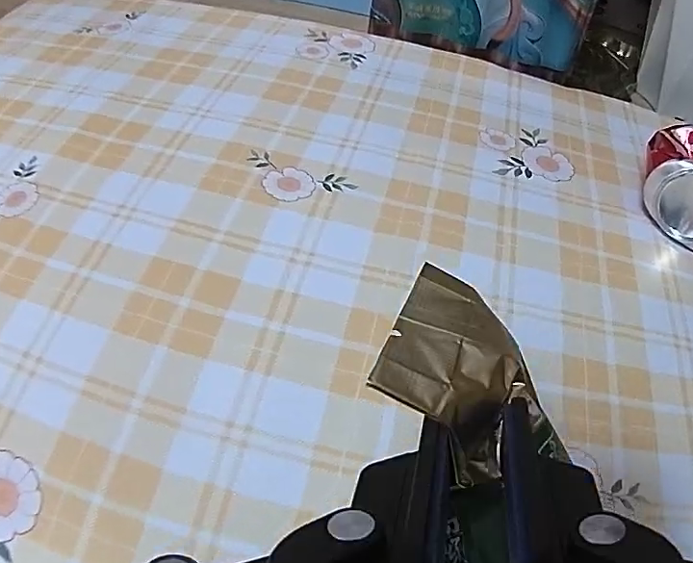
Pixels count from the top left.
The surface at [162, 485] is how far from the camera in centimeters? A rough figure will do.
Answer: Approximately 22 centimeters.
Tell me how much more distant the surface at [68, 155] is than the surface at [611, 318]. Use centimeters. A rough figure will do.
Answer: The surface at [68, 155] is 5 centimeters farther back.
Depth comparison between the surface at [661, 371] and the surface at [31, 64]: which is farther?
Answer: The surface at [31, 64] is the farther one.
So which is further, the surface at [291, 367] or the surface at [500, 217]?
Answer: The surface at [500, 217].
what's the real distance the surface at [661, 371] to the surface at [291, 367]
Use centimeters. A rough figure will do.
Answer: About 19 centimeters, straight-line.
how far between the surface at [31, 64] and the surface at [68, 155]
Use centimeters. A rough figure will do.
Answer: Roughly 14 centimeters in a straight line.
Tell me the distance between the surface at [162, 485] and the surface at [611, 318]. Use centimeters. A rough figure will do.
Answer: Best guess: 24 centimeters.
